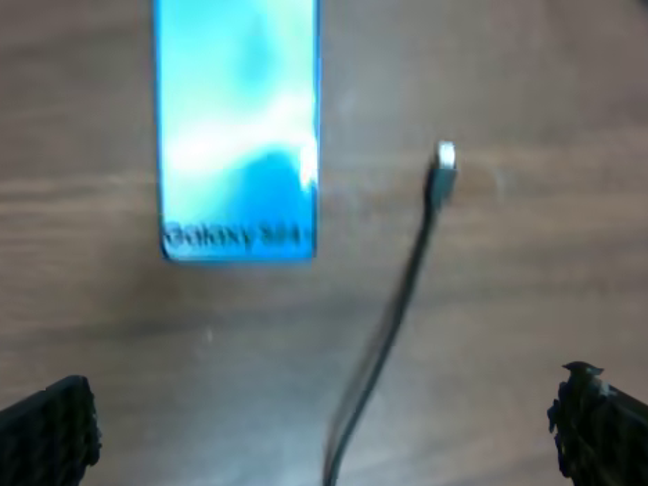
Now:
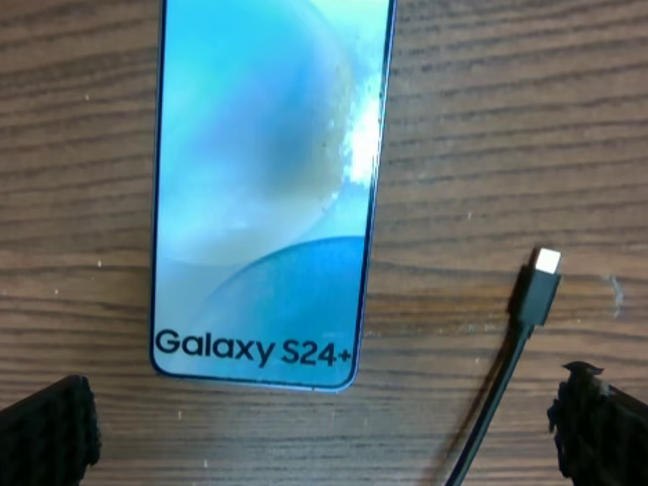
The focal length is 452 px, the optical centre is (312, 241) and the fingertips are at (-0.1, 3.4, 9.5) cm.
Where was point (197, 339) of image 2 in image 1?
[195, 229]
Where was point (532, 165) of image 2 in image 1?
[428, 82]
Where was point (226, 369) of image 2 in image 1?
[220, 252]
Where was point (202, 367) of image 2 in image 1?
[202, 253]
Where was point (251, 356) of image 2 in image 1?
[237, 240]
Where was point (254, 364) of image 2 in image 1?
[240, 246]
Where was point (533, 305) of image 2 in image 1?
[439, 190]
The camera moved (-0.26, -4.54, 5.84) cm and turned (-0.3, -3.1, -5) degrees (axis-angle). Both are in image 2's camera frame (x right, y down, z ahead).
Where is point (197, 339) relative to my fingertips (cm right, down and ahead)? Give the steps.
In image 1: (195, 229)
Lens distortion: small
Corrected for the turn = (195, 229) rotated by (0.3, 3.1, 5) degrees = (222, 218)
Disparity in y = 218 − 339 = -121 px
Pixels from centre = 218 − 241 = -23 px
Depth = (focal length × move down − pixels from centre × move ahead) ÷ disparity = (452 × (-4.54) − (-23) × 5.84) ÷ (-121) = (-2052.08 − (-134.32)) ÷ (-121) = -1917.76 ÷ (-121) = 15.8 cm
Right of the camera = (x − centre x) × depth ÷ focal length = (197 − 312) × 15.8 ÷ 452 = -4.0 cm
Down from the camera = (y − centre y) × depth ÷ focal length = (339 − 241) × 15.8 ÷ 452 = 3.4 cm
From the fingertips = (right, down, depth) − fingertips = (-4.0, 3.4, 15.8) − (-0.1, 3.4, 9.5) = (-3.9, 0.0, 6.3) cm
If I closed now, would that point be between the fingertips? no
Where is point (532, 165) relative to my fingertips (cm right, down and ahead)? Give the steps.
In image 1: (428, 82)
Lens distortion: small
Corrected for the turn = (428, 82) rotated by (0.3, 3.1, 5) degrees = (469, 89)
Disparity in y = 89 − 165 = -76 px
Pixels from centre = 89 − 241 = -152 px
Depth = (focal length × move down − pixels from centre × move ahead) ÷ disparity = (452 × (-4.54) − (-152) × 5.84) ÷ (-76) = (-2052.08 − (-887.68)) ÷ (-76) = -1164.4 ÷ (-76) = 15.3 cm
Right of the camera = (x − centre x) × depth ÷ focal length = (532 − 312) × 15.3 ÷ 452 = 7.4 cm
Down from the camera = (y − centre y) × depth ÷ focal length = (165 − 241) × 15.3 ÷ 452 = -2.6 cm
From the fingertips = (right, down, depth) − fingertips = (7.4, -2.6, 15.3) − (-0.1, 3.4, 9.5) = (7.5, -6.0, 5.8) cm
If I closed now, would that point be between the fingertips? no
